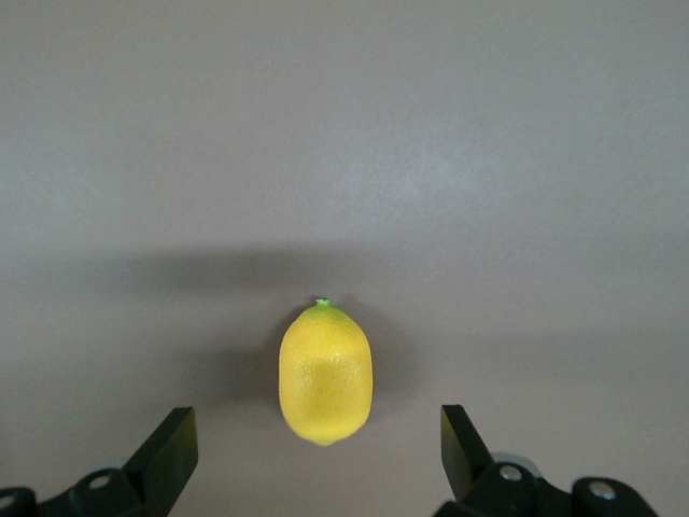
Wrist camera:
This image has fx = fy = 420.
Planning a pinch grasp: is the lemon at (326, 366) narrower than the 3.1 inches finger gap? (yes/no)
Yes.

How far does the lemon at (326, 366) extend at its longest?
~9.1 centimetres.

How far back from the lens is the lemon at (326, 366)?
~23.8 centimetres.

